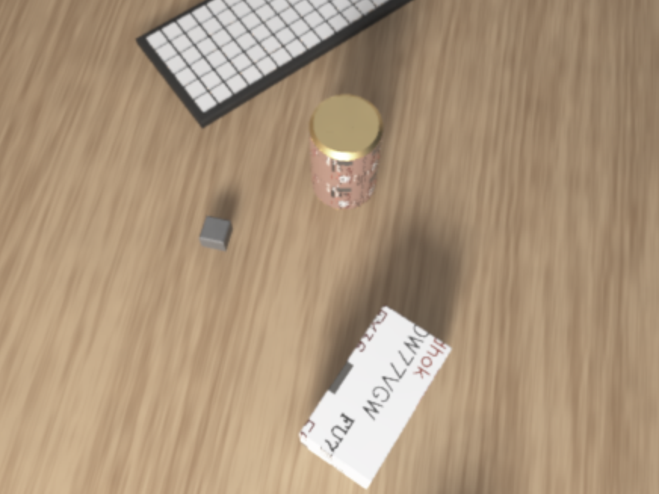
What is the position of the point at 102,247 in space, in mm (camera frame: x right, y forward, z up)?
(-219, 788, 1)

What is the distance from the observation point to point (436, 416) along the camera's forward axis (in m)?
0.733

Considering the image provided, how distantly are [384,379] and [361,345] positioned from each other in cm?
3.4

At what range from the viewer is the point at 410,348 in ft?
2.224

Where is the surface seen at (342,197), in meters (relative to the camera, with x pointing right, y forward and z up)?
(0.013, 0.767, 0.048)

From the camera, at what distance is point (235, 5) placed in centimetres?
86.5

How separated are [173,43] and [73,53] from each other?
0.111 metres

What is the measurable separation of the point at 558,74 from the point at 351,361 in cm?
41.1

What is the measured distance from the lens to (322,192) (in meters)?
0.776

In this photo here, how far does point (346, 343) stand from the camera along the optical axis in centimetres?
75.5

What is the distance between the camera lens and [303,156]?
2.695 feet

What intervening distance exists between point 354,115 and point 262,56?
0.629 feet

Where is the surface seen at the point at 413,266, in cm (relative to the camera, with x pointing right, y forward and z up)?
(8.2, 78.1, -1.9)

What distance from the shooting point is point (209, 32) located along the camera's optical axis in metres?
0.853

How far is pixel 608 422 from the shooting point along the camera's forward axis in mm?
730

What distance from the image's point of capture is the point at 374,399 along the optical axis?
0.664 meters
